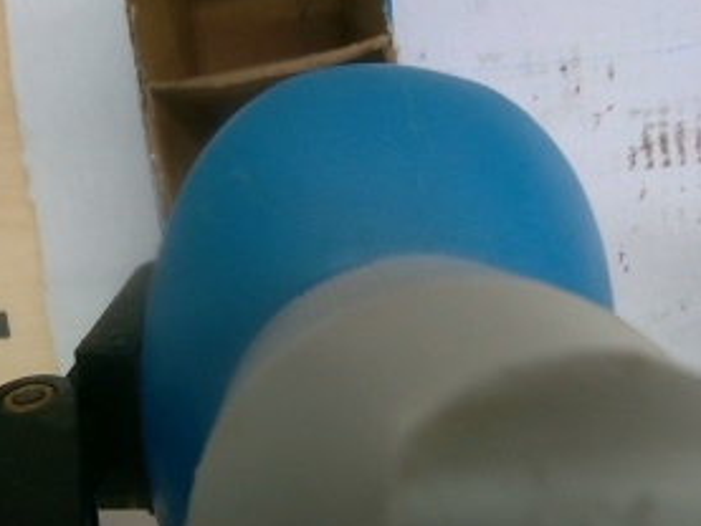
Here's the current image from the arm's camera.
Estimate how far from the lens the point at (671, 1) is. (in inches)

It's about 15.0 inches away.

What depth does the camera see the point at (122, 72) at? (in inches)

14.1 inches or so.

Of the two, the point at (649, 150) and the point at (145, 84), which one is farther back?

The more distant is the point at (649, 150).

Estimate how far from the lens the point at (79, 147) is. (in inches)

The camera is 14.4 inches from the point at (79, 147).

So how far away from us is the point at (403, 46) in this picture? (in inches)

Somewhere near 14.5 inches.

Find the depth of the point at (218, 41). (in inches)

Depth: 13.9 inches.

